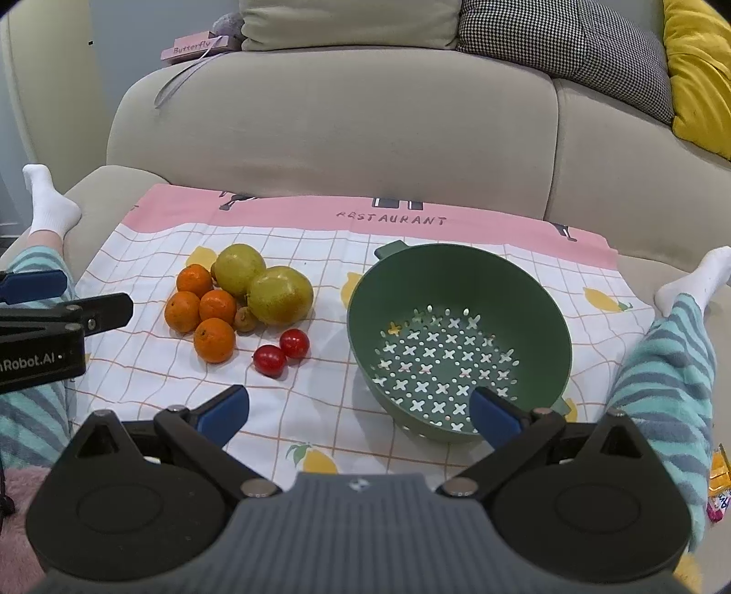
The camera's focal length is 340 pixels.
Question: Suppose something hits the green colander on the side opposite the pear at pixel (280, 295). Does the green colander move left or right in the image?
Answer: left

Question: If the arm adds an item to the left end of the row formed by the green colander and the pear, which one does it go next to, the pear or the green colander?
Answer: the pear

